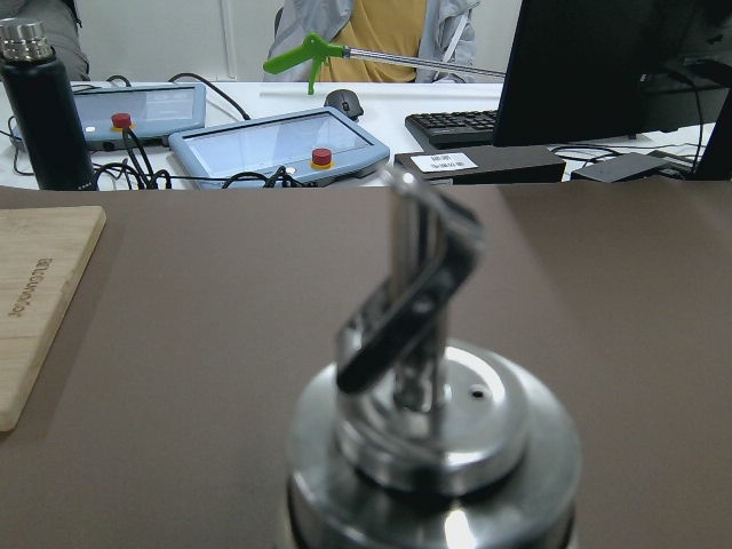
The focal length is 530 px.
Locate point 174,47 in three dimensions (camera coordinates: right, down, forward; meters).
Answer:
(-0.801, -0.937, 2.194)

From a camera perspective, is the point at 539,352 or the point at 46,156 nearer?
the point at 539,352

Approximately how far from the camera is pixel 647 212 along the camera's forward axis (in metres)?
0.555

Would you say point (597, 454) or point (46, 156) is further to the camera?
point (46, 156)

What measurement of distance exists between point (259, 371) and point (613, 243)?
0.354 metres

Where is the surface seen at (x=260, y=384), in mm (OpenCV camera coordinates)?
(-70, 73, 346)

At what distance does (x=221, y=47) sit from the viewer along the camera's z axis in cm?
221.6

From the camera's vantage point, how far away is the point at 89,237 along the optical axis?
44.6cm

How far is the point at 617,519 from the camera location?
0.282 metres

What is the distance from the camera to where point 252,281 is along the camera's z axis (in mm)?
433

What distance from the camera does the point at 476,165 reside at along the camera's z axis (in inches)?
27.88

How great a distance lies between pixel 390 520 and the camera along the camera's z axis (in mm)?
142

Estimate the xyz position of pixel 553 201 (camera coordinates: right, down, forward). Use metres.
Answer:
(0.197, -0.076, 0.563)

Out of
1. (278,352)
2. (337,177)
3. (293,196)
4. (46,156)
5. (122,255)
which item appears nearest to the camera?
(278,352)

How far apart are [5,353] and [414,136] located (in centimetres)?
74.8

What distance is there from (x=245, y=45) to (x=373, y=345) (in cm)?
234.9

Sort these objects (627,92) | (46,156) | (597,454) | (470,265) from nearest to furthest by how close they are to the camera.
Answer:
(470,265) → (597,454) → (627,92) → (46,156)

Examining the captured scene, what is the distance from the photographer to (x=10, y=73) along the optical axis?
60.9 centimetres

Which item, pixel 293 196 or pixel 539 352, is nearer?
pixel 539 352

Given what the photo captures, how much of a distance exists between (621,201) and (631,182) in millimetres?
54

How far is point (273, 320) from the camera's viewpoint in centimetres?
39.6

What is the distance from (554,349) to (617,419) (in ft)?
0.214

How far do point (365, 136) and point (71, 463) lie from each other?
2.191 ft
